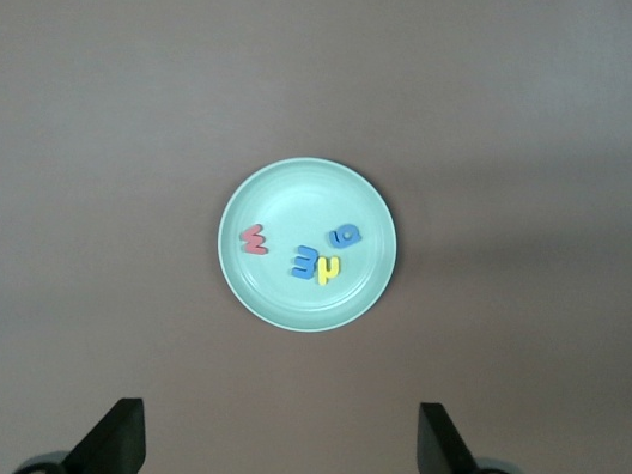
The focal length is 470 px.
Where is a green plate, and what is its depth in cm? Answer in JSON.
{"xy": [299, 199], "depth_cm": 53.2}
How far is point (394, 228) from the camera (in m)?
0.51
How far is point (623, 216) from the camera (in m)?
0.52
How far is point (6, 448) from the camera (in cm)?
62.9
